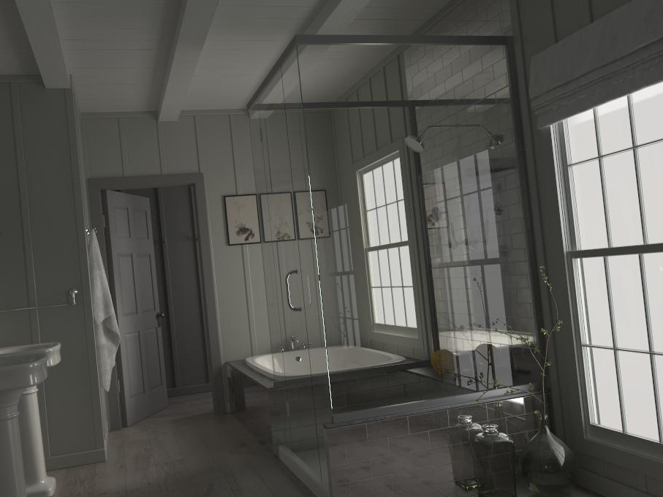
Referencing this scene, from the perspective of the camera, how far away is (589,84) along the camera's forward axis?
2.96 metres

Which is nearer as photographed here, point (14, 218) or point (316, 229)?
point (316, 229)

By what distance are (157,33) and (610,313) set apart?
3.05 metres

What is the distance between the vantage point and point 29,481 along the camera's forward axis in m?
3.77

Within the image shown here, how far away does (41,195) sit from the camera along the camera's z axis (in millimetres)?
4470

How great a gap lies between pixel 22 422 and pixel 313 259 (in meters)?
2.12

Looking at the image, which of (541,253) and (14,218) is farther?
(14,218)

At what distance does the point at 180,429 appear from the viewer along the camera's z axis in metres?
5.30

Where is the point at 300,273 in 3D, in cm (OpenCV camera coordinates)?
(-17, 14, 346)

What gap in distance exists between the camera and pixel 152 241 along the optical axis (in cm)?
639

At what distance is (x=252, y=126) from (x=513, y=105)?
165cm

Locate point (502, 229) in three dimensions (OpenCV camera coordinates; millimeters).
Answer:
(904, -98, 3487)

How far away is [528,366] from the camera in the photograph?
3.48 m

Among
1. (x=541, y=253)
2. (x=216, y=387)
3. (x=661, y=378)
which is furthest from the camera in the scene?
(x=216, y=387)

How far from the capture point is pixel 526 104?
345 cm

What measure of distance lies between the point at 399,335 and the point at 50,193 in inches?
109

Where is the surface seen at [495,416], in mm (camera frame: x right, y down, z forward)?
(836, 860, 3353)

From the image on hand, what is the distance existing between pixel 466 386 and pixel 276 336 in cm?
137

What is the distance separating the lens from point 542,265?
3430mm

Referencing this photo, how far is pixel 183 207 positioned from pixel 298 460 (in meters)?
3.96

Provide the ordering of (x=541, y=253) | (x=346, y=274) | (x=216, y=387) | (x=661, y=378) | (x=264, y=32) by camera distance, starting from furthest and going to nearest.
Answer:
1. (x=216, y=387)
2. (x=264, y=32)
3. (x=541, y=253)
4. (x=346, y=274)
5. (x=661, y=378)

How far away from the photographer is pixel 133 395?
571 centimetres

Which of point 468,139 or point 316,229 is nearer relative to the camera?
point 316,229
